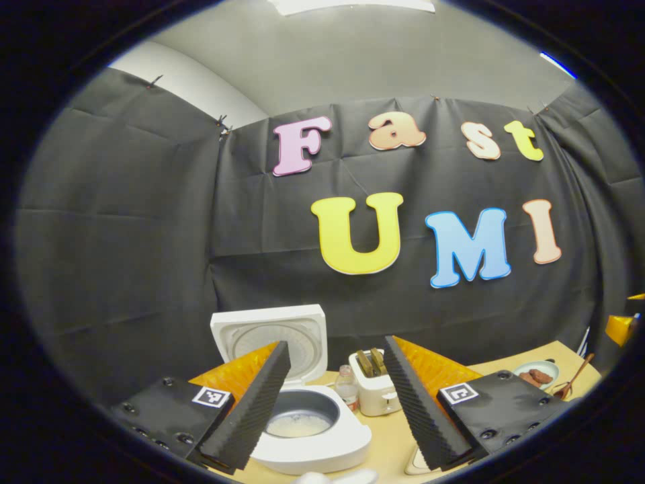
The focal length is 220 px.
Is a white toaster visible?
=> Yes.
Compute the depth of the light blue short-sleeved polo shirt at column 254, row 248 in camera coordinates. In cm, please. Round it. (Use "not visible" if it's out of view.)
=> not visible
